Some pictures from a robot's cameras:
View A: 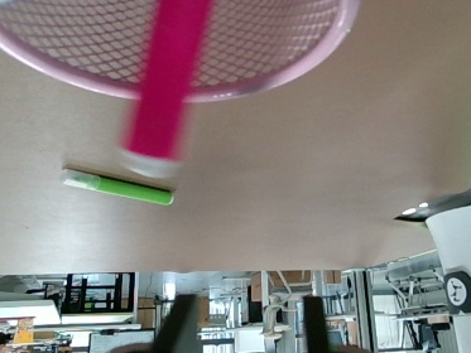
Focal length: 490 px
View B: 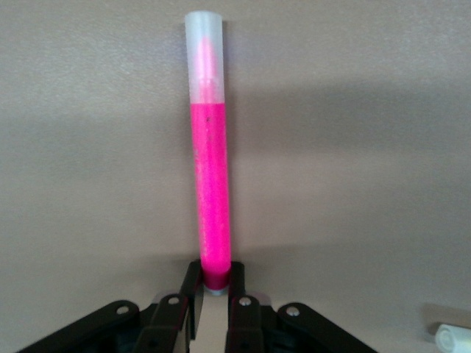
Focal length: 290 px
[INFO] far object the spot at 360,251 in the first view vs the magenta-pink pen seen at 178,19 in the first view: the spot at 360,251 in the first view
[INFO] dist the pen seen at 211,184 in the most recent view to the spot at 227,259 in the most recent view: 1.6 inches
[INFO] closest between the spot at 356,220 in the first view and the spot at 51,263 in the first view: the spot at 356,220 in the first view
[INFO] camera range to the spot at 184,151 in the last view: 5.6 inches
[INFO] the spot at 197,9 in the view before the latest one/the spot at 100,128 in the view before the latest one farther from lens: the spot at 100,128 in the view before the latest one
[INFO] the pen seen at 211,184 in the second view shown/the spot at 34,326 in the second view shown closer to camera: the pen seen at 211,184 in the second view shown
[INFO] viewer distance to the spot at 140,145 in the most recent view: 5.6 inches
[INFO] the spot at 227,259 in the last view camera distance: 5.6 inches
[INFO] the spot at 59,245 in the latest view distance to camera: 6.3 inches
